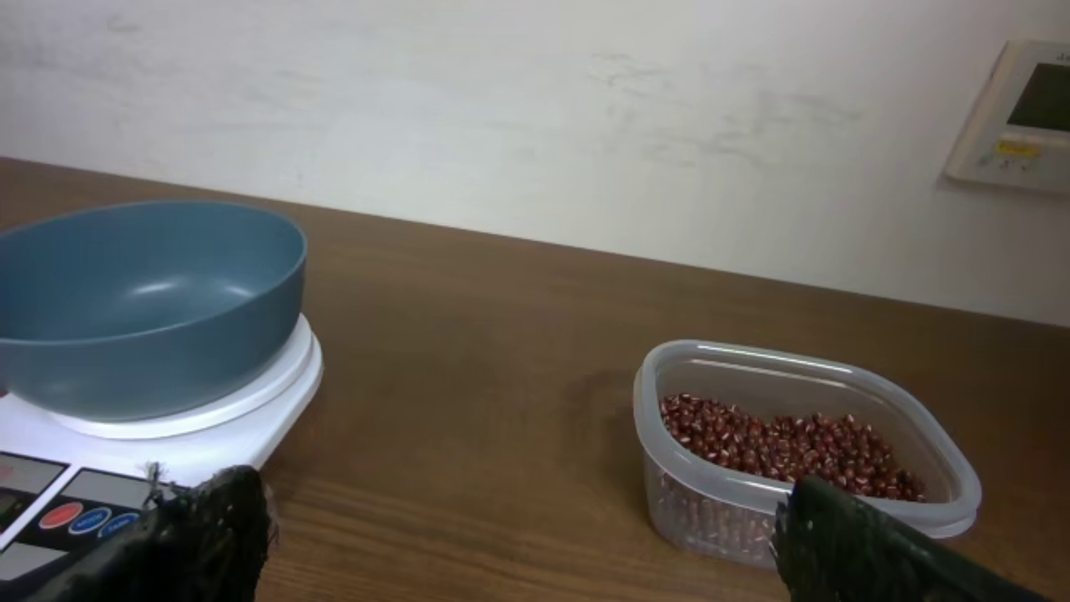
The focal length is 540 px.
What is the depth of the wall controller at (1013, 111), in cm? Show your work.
Real span ≈ 12.8 cm
Endpoints: (1007, 184), (1020, 40)
Span in the image = √((1020 − 1007)² + (184 − 40)²) = 145 px
Distance from the camera = focal length × real span ÷ span in the image = 540 × 12.8 ÷ 145 = 47.7 cm
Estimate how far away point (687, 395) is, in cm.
33.5
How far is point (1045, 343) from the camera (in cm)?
55.4
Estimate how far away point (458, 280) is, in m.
0.53
